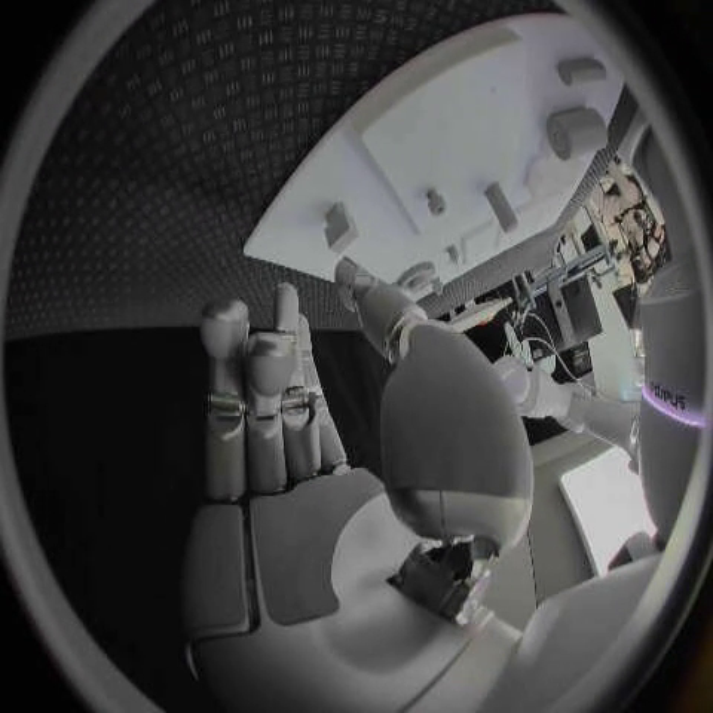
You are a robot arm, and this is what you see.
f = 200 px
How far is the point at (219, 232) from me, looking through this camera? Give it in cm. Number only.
11.9

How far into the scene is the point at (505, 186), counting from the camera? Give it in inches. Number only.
5.3

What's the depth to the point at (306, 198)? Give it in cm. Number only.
12.2

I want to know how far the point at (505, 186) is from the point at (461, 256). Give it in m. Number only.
0.165

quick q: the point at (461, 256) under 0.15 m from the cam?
nope

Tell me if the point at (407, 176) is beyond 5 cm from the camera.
yep

